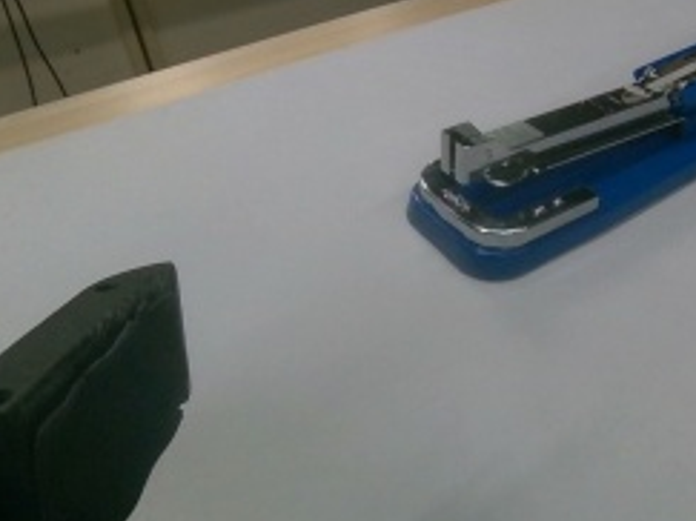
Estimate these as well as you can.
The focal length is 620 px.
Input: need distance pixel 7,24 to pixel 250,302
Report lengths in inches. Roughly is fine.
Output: 49 in
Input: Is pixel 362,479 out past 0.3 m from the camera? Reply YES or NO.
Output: NO
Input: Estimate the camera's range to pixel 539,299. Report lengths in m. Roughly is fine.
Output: 0.19 m
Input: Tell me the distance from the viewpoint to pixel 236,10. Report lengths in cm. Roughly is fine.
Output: 143 cm
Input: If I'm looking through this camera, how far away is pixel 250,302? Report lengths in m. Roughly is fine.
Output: 0.21 m
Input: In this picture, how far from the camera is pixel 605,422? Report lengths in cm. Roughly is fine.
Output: 16 cm
